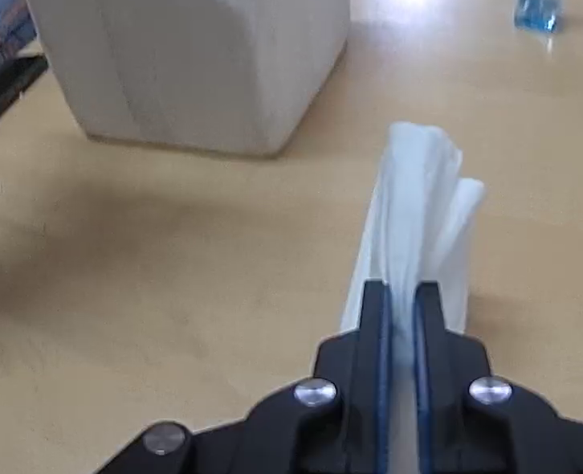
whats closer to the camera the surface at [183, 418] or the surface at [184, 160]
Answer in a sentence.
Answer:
The nearer to the camera, of the surface at [183, 418] and the surface at [184, 160], is the surface at [183, 418].
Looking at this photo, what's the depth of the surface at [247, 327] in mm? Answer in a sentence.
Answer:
The distance from the camera to the surface at [247, 327] comes out to 229 mm.
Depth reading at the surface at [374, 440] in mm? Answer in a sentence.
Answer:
Looking through the camera, the surface at [374, 440] is about 73 mm away.
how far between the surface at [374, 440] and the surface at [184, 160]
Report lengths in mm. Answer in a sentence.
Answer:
Measured point to point, the surface at [374, 440] and the surface at [184, 160] are 273 mm apart.
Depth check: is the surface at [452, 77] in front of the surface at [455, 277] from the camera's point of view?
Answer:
no
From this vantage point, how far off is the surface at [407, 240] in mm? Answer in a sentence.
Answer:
In camera coordinates, the surface at [407, 240] has a depth of 121 mm.
